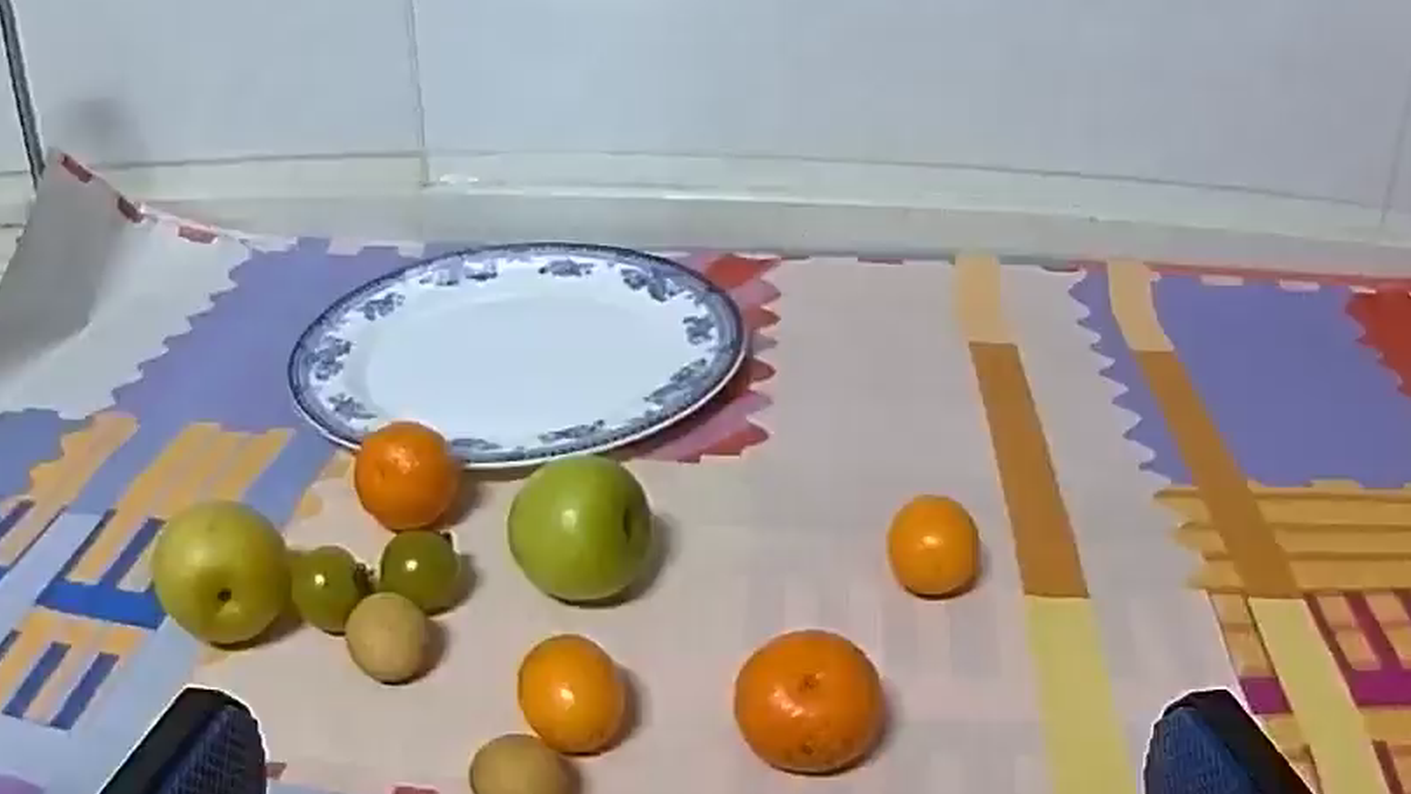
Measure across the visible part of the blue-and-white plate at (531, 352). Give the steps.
Real size ≈ 21.6 cm
Edge pixels: (289, 380), (742, 330)
Size in pixels = √((742 - 289)² + (380 - 330)²) = 456 px
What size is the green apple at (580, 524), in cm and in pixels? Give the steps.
Real size ≈ 4.7 cm
Edge pixels: (580, 458), (580, 601)
Size in pixels = 601 - 458 = 143 px
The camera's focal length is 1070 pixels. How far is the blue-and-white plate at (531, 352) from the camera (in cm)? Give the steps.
Distance from the camera = focal length × real size / size in pixels = 1070 × 21.6 / 456 = 50.7 cm
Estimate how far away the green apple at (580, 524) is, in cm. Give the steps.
Distance from the camera = focal length × real size / size in pixels = 1070 × 4.7 / 143 = 35.2 cm
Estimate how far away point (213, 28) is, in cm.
58.2
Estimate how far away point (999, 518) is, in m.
0.404
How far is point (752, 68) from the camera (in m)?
0.566
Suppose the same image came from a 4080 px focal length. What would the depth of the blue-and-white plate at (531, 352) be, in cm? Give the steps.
Distance from the camera = focal length × real size / size in pixels = 4080 × 21.6 / 456 = 193.3 cm
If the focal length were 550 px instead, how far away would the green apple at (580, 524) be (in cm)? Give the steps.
Distance from the camera = focal length × real size / size in pixels = 550 × 4.7 / 143 = 18.1 cm
